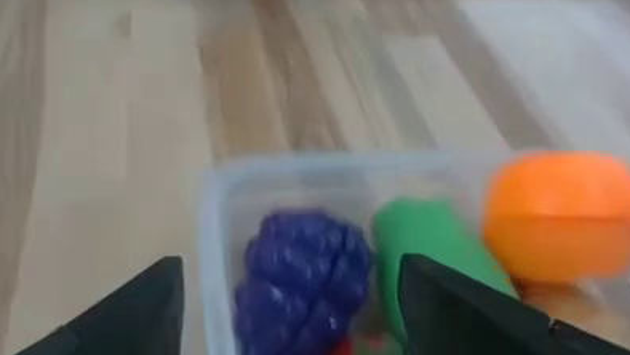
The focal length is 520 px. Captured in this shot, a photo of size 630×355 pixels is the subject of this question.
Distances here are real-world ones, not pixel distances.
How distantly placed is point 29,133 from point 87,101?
1.50 inches

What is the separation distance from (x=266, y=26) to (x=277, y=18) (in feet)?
0.052

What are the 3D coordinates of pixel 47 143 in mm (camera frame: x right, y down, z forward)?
(-139, -18, 254)

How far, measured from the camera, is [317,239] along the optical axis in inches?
7.27

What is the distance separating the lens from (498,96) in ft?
1.179

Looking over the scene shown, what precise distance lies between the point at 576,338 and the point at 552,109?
31.7cm

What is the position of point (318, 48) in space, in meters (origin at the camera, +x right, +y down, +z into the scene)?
(0.002, -0.088, 0.360)

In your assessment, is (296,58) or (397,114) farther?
(296,58)

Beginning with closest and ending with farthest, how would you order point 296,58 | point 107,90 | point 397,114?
point 107,90 < point 397,114 < point 296,58

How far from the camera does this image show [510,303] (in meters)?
0.085

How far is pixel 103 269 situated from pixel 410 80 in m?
0.231

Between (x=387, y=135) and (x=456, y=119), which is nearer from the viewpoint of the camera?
(x=387, y=135)

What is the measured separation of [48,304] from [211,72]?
17.5cm

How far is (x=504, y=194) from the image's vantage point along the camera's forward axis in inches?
8.10

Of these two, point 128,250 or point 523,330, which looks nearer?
point 523,330

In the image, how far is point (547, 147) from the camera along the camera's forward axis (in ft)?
1.085

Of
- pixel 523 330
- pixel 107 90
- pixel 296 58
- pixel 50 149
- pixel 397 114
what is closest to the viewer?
pixel 523 330

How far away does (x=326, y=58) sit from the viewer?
354 mm

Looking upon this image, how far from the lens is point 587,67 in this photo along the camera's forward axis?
40.5 centimetres

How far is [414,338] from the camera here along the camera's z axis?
3.95 inches

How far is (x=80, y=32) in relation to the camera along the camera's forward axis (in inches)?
12.74

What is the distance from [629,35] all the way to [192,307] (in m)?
0.420

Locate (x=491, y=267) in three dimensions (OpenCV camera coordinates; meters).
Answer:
(0.062, 0.032, 0.195)
